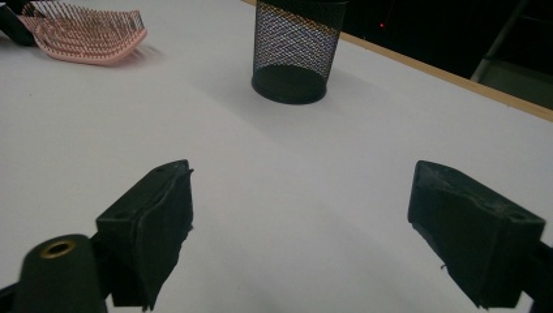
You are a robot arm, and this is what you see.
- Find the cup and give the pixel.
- (296, 48)
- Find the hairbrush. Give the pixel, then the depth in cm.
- (84, 31), 31.5 centimeters
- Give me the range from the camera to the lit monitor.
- There isn't a lit monitor in this view.
